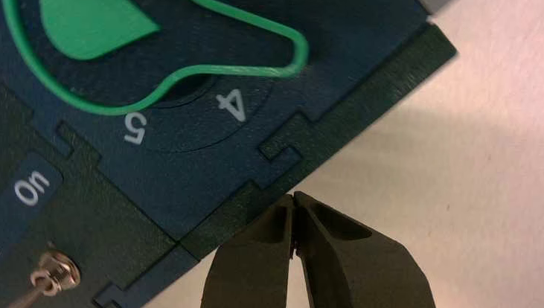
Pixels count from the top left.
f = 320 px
In the real scene, point [158, 39] and point [498, 79] are separated by 0.16 meters, point to point.
The estimated depth of point [498, 79] from the camera is 0.16 meters.
Between point [522, 193] and point [277, 24], the one closer to the camera is point [277, 24].
